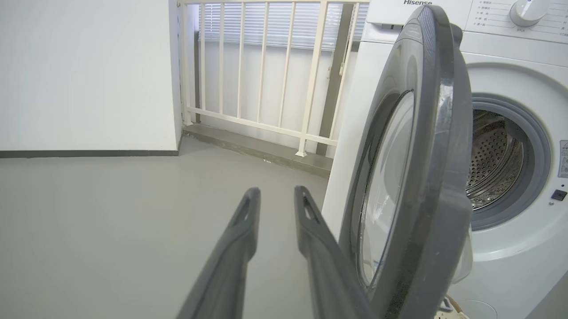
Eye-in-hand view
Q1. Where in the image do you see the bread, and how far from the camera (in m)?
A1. I can't see the bread here.

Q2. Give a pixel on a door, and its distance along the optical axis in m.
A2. <444, 133>, 0.126 m

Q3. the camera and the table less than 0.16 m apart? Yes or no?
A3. I can't spot any table.

